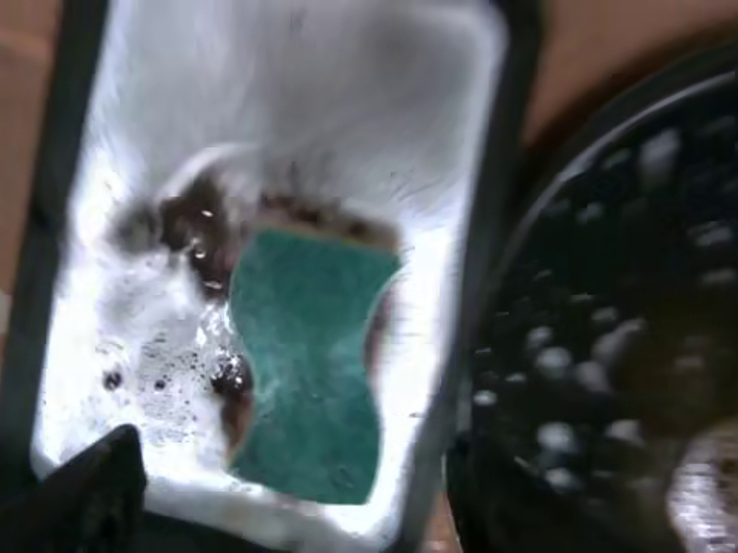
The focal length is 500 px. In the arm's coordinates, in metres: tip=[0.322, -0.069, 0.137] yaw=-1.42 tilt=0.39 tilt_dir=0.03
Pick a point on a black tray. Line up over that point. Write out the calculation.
Black tray: at (632, 307)
Going straight down, the gripper lands at: (279, 334)
Offset right in the picture ≈ 0.172 m
Offset up in the picture ≈ 0.009 m
Picture right, in the arm's axes = (cos(yaw), sin(yaw)) = (cos(-1.42), sin(-1.42)) = (0.150, -0.989)
Picture up, in the arm's axes = (-sin(yaw), cos(yaw)) = (0.989, 0.150)
Move = offset right × picture right + offset up × picture up = 0.172 × (0.150, -0.989) + 0.009 × (0.989, 0.150) = (0.035, -0.169) m
Target = tip + move = (0.322, -0.069) + (0.035, -0.169) = (0.357, -0.238) m
Distance to move = √(0.035² + (-0.169)²) = 0.173 m
Lined up before the move (within 0.02 m)? 0.173 ≥ 0.02, so no
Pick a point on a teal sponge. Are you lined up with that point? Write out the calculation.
Teal sponge: at (308, 361)
Going straight down, the gripper lands at: (279, 334)
Offset right in the picture ≈ 0.013 m
Offset up in the picture ≈ -0.012 m
Picture right, in the arm's axes = (cos(yaw), sin(yaw)) = (cos(-1.42), sin(-1.42)) = (0.150, -0.989)
Picture up, in the arm's axes = (-sin(yaw), cos(yaw)) = (0.989, 0.150)
Move = offset right × picture right + offset up × picture up = 0.013 × (0.150, -0.989) + (-0.012) × (0.989, 0.150) = (-0.010, -0.015) m
Target = tip + move = (0.322, -0.069) + (-0.010, -0.015) = (0.312, -0.084) m
Distance to move = √((-0.010)² + (-0.015)²) = 0.018 m
Lined up (within 0.02 m)? 0.018 < 0.02, so yes
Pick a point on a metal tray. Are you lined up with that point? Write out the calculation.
Metal tray: at (446, 92)
Going straight down, the gripper lands at: (279, 334)
Offset right in the picture ≈ 0.075 m
Offset up in the picture ≈ 0.107 m
Picture right, in the arm's axes = (cos(yaw), sin(yaw)) = (cos(-1.42), sin(-1.42)) = (0.150, -0.989)
Picture up, in the arm's axes = (-sin(yaw), cos(yaw)) = (0.989, 0.150)
Move = offset right × picture right + offset up × picture up = 0.075 × (0.150, -0.989) + 0.107 × (0.989, 0.150) = (0.117, -0.058) m
Target = tip + move = (0.322, -0.069) + (0.117, -0.058) = (0.439, -0.127) m
Distance to move = √(0.117² + (-0.058)²) = 0.131 m
Lined up (within 0.02 m)? 0.131 ≥ 0.02, so no
